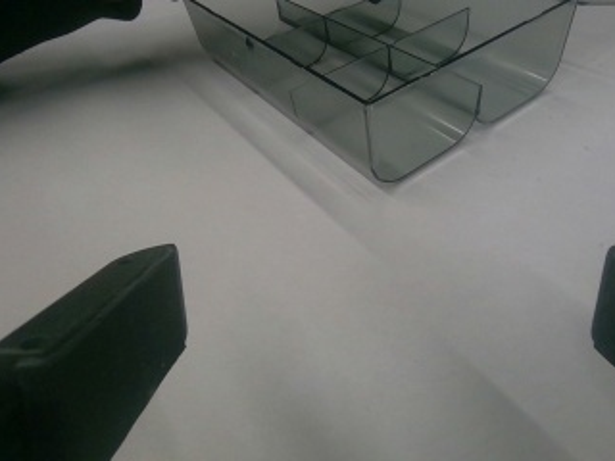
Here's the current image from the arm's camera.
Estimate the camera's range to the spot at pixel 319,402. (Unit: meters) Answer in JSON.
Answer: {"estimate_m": 0.122}
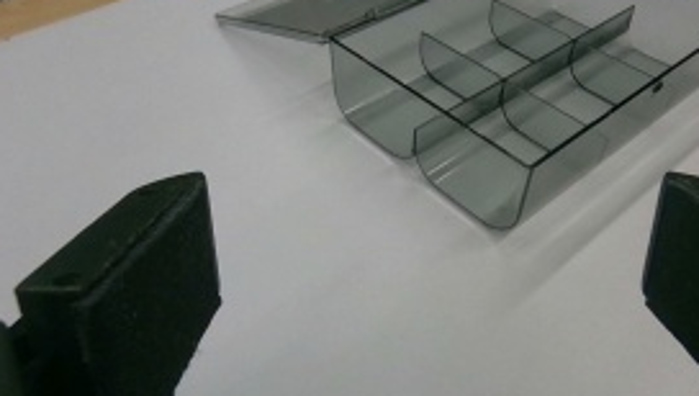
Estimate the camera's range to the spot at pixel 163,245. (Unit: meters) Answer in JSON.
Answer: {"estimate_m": 0.083}
